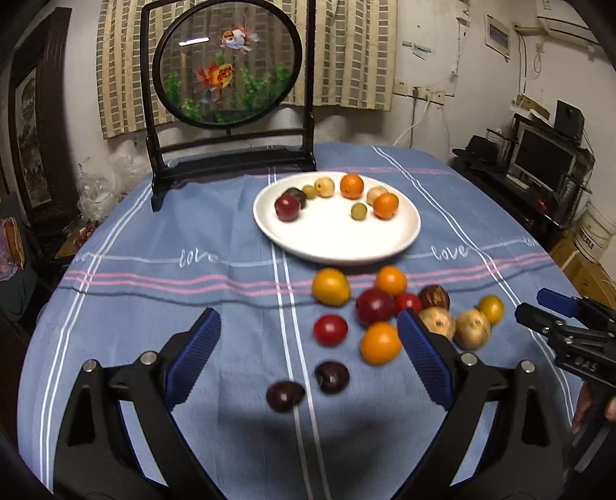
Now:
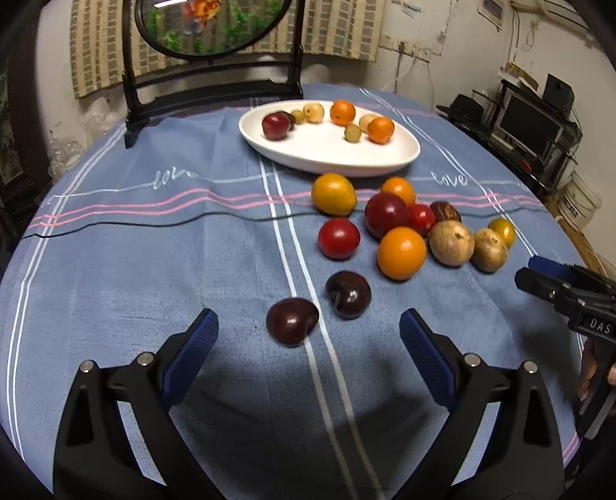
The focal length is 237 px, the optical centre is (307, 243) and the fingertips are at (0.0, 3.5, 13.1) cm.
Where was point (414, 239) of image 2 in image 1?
[390, 335]
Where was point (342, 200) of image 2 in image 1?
[336, 294]
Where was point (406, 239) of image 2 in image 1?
[384, 333]
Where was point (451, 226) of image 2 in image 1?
[433, 315]
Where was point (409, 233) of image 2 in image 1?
[389, 327]
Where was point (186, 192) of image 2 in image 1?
[207, 277]
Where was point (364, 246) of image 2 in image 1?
[352, 334]
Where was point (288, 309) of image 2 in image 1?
[281, 389]
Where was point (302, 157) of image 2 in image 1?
[308, 251]
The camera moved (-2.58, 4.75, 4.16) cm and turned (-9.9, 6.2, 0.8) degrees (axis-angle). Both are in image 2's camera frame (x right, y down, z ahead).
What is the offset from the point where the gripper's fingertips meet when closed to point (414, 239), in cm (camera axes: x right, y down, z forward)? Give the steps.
Same point in image 1: (390, 335)
Lens distortion: large, but it has little effect on this depth
Corrected for the turn = (390, 335) rotated by (9.9, -6.2, -0.8) degrees = (360, 287)
Shift in x = 360 − 414 = -54 px
Pixels from centre = 360 − 307 = 53 px
Depth = (focal length × move right − pixels from centre × move ahead) ÷ shift = (237 × (-2.58) − 53 × 4.16) ÷ (-54) = (-611.46 − 220.48) ÷ (-54) = -831.94 ÷ (-54) = 15.4 cm
Right of the camera ≈ 7.4 cm
Down from the camera ≈ -0.3 cm
Offset = (right, down, depth) − fingertips = (7.4, -0.3, 15.4) − (0.0, 3.5, 13.1) = (7.4, -3.8, 2.3) cm
Would closing now pinch that exact spot? no
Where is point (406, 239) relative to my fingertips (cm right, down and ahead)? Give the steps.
Same point in image 1: (384, 333)
Lens distortion: small
Corrected for the turn = (384, 333) rotated by (9.9, -6.2, -0.8) degrees = (354, 286)
Shift in x = 354 − 406 = -52 px
Pixels from centre = 354 − 307 = 47 px
Depth = (focal length × move right − pixels from centre × move ahead) ÷ shift = (237 × (-2.58) − 47 × 4.16) ÷ (-52) = (-611.46 − 195.52) ÷ (-52) = -806.98 ÷ (-52) = 15.5 cm
Right of the camera ≈ 6.9 cm
Down from the camera ≈ -0.3 cm
Offset = (right, down, depth) − fingertips = (6.9, -0.3, 15.5) − (0.0, 3.5, 13.1) = (6.9, -3.8, 2.4) cm
Would closing now pinch that exact spot? no
